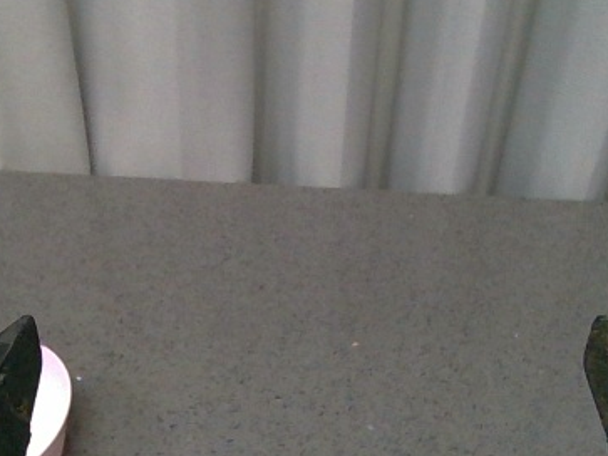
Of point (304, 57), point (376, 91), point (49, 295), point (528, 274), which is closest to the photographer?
point (49, 295)

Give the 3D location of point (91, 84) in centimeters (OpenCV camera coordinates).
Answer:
(-21.8, -14.7, 66.0)

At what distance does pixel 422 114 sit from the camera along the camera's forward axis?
0.707m

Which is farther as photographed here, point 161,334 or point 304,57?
point 304,57

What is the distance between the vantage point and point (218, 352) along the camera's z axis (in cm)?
50.1

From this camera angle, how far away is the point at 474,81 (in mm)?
658

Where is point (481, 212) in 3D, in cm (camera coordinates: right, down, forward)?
(17.7, -1.7, 68.8)

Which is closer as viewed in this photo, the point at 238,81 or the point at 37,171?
the point at 238,81

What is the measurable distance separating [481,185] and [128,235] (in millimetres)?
392

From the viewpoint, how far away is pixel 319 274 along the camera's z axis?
586 mm

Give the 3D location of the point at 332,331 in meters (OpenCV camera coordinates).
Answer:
(0.021, 0.080, 0.530)

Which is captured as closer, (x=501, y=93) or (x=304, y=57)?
(x=304, y=57)

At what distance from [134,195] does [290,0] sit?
0.249 metres

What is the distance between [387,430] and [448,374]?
72 mm

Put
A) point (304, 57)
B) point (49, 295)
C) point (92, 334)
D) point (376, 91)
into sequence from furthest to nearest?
point (376, 91)
point (304, 57)
point (49, 295)
point (92, 334)

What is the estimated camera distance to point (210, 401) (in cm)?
46.3

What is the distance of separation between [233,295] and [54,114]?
28.2 centimetres

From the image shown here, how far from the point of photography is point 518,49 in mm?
685

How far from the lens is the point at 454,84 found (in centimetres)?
66.8

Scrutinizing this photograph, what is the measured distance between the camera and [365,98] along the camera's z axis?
67.9 cm

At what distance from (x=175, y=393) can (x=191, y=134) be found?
298mm

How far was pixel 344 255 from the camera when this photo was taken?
0.613 meters

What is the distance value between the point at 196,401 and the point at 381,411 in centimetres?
12.6
